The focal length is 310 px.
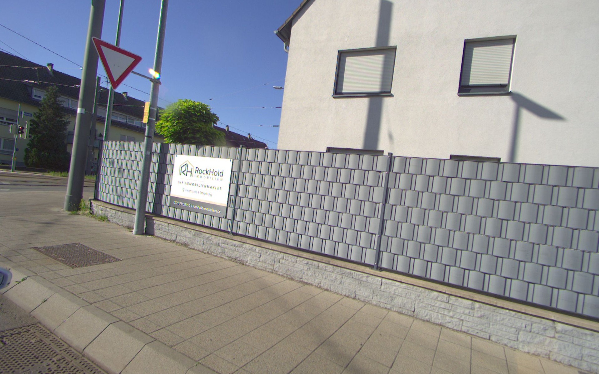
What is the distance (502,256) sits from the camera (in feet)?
11.0

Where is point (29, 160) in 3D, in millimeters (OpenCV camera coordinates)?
(-26183, -3275, 29671)

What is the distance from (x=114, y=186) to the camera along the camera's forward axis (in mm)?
7091

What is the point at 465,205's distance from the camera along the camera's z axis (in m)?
3.54

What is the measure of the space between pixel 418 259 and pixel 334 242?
1.14 metres

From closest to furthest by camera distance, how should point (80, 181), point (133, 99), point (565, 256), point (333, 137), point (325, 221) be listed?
point (565, 256)
point (325, 221)
point (80, 181)
point (333, 137)
point (133, 99)

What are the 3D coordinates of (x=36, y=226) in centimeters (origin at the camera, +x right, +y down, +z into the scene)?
(-512, 58, 597)

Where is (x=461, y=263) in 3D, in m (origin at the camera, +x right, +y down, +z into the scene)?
(1.85, 0.76, 3.56)

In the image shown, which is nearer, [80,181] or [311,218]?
[311,218]

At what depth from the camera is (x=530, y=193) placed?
329 centimetres

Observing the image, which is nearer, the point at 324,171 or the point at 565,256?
the point at 565,256

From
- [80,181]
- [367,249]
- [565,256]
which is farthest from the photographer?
[80,181]

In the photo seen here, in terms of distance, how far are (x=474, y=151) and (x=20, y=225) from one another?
1007 cm

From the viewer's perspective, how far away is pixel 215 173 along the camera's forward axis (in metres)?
5.46

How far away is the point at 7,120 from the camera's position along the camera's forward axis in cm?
3086

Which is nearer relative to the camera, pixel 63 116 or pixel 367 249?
pixel 367 249

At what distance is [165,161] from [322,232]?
3711 millimetres

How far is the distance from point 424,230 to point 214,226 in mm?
3460

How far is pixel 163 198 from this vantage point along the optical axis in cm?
616

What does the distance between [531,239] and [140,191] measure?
6328 millimetres

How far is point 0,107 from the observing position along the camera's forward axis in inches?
1180

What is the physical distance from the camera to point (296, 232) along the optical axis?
15.1 feet

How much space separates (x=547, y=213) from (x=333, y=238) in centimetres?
244
